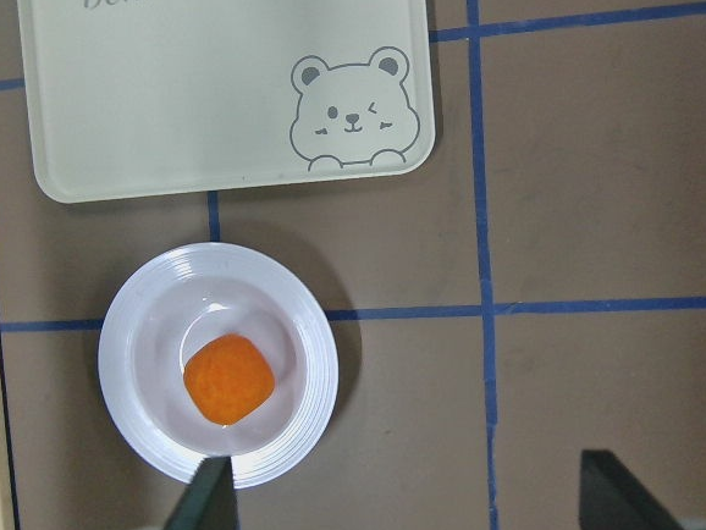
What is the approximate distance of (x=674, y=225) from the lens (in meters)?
0.463

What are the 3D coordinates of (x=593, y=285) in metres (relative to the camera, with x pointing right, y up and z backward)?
(0.203, -0.017, -0.477)

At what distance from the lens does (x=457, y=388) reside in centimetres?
50.1

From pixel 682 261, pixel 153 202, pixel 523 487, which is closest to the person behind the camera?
pixel 682 261

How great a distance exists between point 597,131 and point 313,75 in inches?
9.70

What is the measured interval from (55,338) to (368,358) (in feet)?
1.007

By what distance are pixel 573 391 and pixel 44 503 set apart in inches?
20.39

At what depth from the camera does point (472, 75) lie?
479 millimetres

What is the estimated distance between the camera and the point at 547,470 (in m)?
0.494

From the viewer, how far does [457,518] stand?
509 mm

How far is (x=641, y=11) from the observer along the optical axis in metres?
0.455

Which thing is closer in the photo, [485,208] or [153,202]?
[485,208]

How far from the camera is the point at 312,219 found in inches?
20.08

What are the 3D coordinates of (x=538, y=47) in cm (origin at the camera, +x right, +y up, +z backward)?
(15.4, 18.2, -46.9)

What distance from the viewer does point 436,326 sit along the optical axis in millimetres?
500

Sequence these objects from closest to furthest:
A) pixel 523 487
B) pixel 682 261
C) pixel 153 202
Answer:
pixel 682 261 < pixel 523 487 < pixel 153 202

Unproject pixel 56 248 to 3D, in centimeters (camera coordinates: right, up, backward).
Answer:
(-28.6, 1.6, -55.1)

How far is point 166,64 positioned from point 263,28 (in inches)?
3.75

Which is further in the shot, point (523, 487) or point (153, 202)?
point (153, 202)

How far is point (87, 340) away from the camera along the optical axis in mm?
551

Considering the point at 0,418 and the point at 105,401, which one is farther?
the point at 0,418

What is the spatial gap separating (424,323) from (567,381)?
0.132 m

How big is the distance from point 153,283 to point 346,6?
0.296 meters
